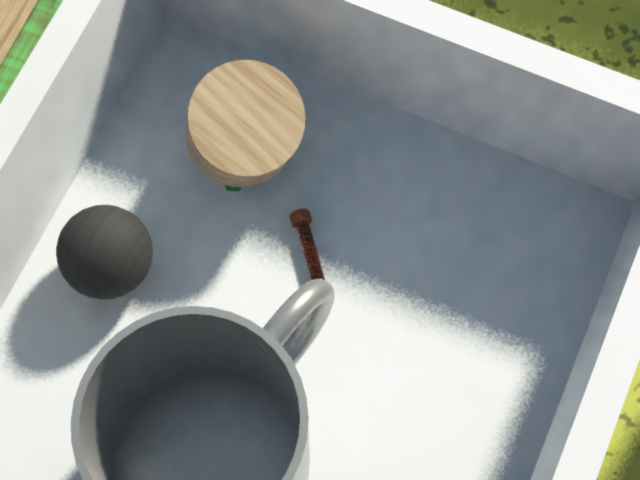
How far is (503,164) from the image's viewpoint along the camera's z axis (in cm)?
53.1

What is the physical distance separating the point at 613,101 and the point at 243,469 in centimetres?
20.7

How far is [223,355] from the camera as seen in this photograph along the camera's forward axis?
0.472 metres

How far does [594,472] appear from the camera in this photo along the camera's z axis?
410 mm

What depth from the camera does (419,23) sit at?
1.554 ft

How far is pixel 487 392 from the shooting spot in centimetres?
49.3

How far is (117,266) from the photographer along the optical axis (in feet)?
1.565

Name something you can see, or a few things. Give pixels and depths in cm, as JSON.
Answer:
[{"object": "cylinder", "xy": [244, 123], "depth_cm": 48.2}, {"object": "ball", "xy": [104, 252], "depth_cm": 47.5}]

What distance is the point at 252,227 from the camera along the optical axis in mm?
520

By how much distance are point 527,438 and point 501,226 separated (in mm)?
94

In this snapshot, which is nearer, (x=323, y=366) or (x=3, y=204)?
(x=3, y=204)

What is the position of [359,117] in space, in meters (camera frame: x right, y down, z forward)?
(0.018, -0.056, 0.539)

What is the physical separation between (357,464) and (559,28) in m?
0.228

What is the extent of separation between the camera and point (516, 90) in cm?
48.3

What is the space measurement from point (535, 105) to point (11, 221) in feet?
0.720

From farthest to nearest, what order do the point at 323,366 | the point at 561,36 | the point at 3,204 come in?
the point at 561,36 → the point at 323,366 → the point at 3,204

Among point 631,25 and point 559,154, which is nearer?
point 559,154

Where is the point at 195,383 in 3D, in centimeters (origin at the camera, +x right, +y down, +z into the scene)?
(-5.2, 6.0, 49.0)
